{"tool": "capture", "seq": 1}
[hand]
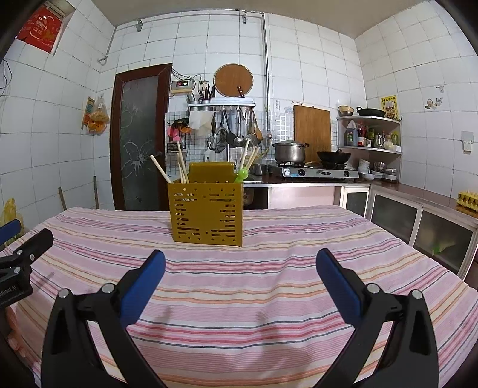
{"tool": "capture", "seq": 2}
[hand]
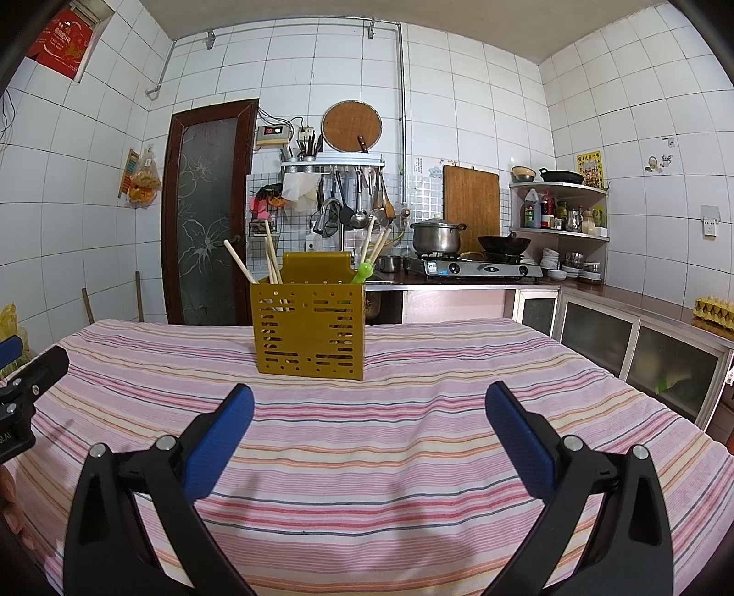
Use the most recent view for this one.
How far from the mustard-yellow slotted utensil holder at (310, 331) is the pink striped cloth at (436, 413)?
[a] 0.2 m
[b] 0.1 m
a
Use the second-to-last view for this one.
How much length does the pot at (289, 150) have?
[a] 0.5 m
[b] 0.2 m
b
